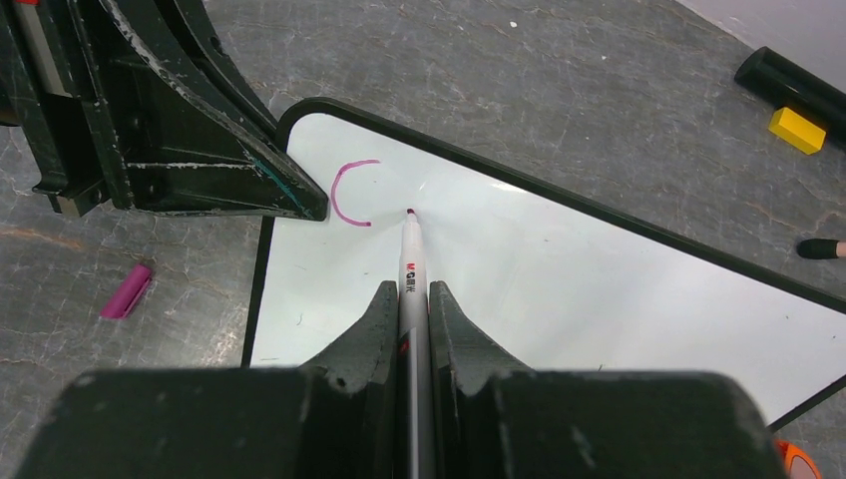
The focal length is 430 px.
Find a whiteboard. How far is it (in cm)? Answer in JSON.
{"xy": [589, 298], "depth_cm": 20.7}
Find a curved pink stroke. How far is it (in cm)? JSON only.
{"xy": [347, 167], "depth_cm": 18.6}
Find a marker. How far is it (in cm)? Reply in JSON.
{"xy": [415, 418], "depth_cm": 8.4}
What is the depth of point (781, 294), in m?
0.19
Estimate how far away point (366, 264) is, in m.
0.22
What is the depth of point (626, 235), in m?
0.18
